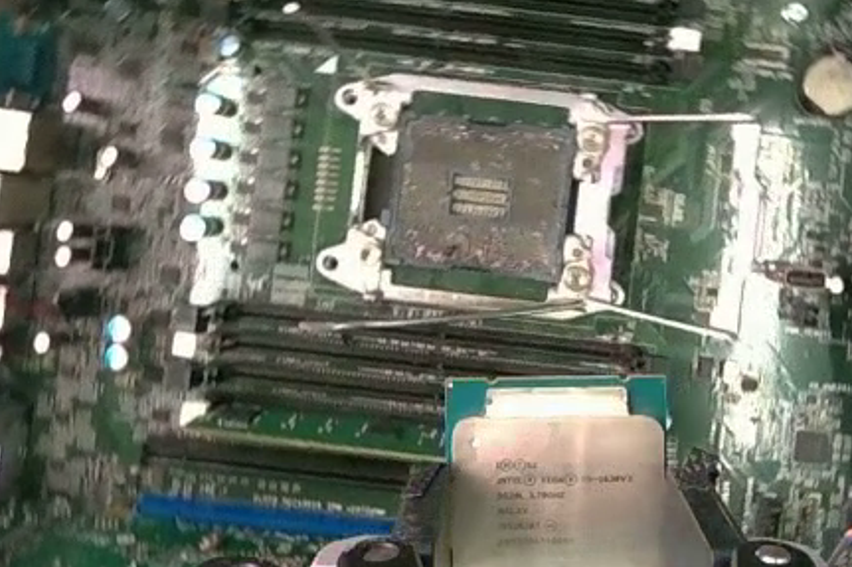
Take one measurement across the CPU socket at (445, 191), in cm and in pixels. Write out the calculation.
Actual size ≈ 8.4 cm
Opposite edges: (355, 182), (610, 210)
Size in the image = √((610 − 355)² + (210 − 182)²) = 257 px
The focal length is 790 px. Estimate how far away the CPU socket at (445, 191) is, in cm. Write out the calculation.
Distance from the camera = focal length × actual size / size in the image = 790 × 8.4 / 257 = 25.8 cm
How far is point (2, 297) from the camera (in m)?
0.245
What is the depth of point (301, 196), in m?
0.261
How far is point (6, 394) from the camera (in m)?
0.254
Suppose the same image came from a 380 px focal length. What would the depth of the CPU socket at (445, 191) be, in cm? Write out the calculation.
Distance from the camera = focal length × actual size / size in the image = 380 × 8.4 / 257 = 12.4 cm
